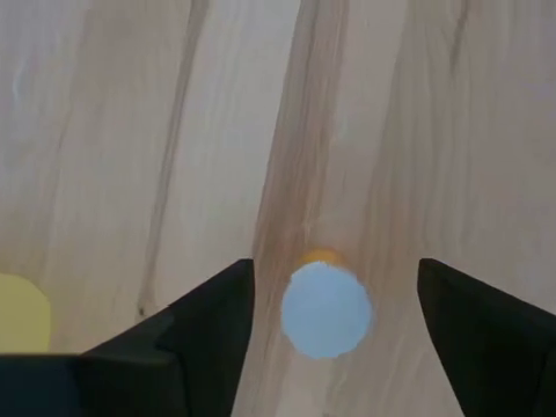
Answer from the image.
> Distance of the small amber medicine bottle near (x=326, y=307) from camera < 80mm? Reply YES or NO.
NO.
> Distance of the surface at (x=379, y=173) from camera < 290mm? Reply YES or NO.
YES.
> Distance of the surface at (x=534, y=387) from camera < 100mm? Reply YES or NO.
YES.
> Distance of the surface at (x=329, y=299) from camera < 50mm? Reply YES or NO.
NO.
